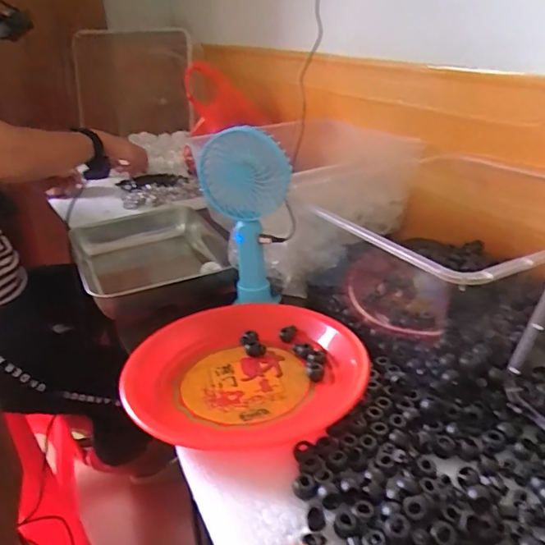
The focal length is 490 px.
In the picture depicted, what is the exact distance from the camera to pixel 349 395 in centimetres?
43.0

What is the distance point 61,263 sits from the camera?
121.0 centimetres

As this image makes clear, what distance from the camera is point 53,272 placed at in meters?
1.220

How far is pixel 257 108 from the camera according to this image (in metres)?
1.033

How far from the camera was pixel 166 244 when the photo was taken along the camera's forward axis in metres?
0.826

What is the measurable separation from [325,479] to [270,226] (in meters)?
0.297

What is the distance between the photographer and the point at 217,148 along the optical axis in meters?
0.537

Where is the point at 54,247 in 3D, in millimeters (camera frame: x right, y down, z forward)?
(-509, -58, 1155)

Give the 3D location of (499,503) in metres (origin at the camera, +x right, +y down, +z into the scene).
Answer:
(0.162, 0.165, 0.354)

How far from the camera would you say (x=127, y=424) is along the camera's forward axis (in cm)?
93.0

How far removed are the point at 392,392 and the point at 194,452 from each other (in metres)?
0.183

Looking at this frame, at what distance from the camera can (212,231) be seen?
0.839 meters

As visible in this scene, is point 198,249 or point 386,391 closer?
point 386,391

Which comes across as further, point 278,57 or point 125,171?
point 125,171

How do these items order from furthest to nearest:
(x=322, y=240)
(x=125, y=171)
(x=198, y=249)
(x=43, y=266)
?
1. (x=43, y=266)
2. (x=125, y=171)
3. (x=198, y=249)
4. (x=322, y=240)

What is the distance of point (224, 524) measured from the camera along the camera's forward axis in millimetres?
362

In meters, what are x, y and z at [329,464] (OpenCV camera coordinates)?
(0.044, 0.149, 0.383)

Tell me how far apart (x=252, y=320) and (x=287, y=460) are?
0.697 feet

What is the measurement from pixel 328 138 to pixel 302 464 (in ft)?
2.141

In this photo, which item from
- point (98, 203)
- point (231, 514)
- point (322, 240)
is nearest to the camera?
point (231, 514)

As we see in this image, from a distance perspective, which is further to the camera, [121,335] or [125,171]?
[125,171]

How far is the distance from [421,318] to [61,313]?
1.060 m

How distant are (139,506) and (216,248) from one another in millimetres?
800
